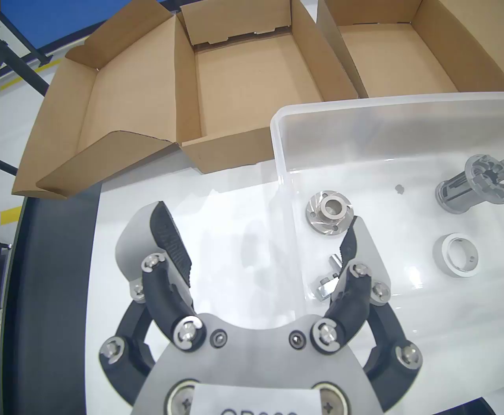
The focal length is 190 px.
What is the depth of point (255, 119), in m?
0.29
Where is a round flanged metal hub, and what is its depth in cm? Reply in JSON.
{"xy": [329, 212], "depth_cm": 22.5}
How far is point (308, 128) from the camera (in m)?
0.20
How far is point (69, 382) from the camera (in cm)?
21.1
